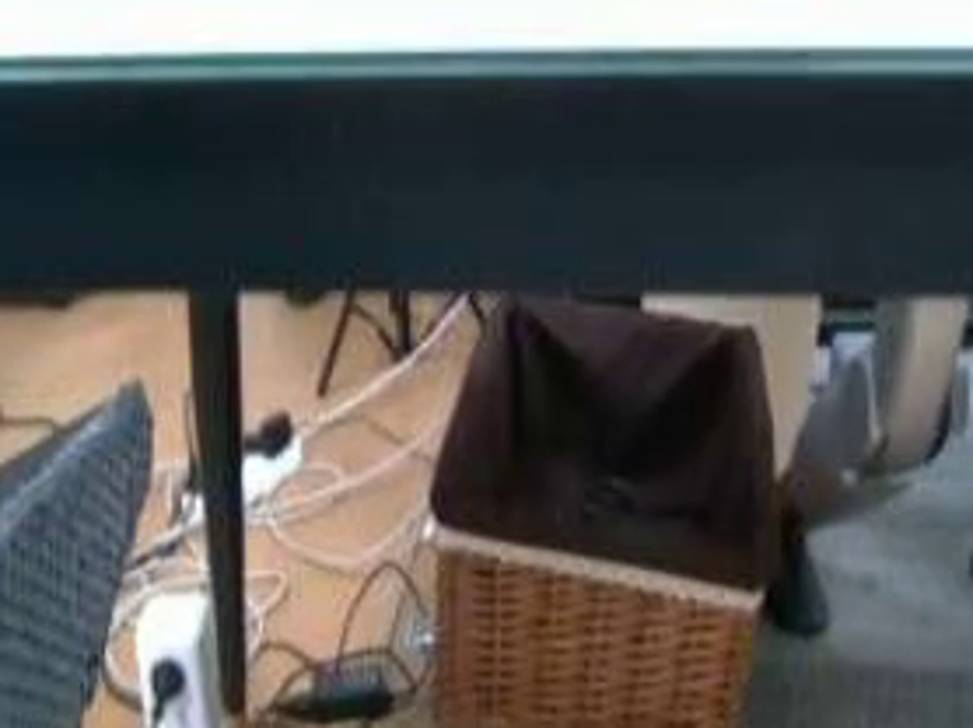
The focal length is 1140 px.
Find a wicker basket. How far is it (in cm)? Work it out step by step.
Location: (593, 666)
Opposite edges: (438, 639), (740, 701)
Size in pixels = √((740 − 438)² + (701 − 639)²) = 308 px
Real size ≈ 28.7 cm
Distance = focal length × real size / size in pixels = 1140 × 28.7 / 308 = 106.2 cm
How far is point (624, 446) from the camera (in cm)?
140.5
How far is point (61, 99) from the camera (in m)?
0.258
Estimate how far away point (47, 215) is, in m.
0.272
